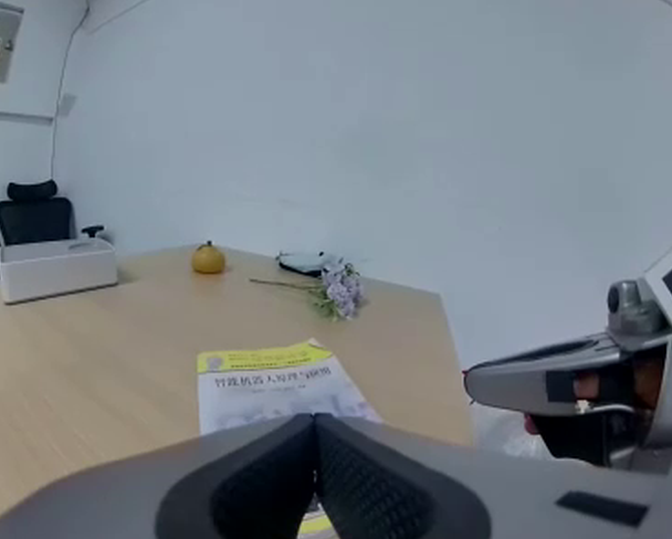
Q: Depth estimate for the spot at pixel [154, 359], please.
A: Around 0.319 m.
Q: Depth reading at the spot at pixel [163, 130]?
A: The camera is 1.101 m from the spot at pixel [163, 130].
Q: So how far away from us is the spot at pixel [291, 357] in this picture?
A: The spot at pixel [291, 357] sits about 0.374 m away.
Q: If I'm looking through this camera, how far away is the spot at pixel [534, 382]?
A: It's 0.143 m away.
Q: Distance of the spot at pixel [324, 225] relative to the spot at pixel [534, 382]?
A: Estimated: 0.892 m.
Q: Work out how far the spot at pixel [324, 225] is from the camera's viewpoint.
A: About 0.990 m from the camera.
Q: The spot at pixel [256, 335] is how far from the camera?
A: 0.447 m.
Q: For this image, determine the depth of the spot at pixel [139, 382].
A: Maybe 0.268 m.
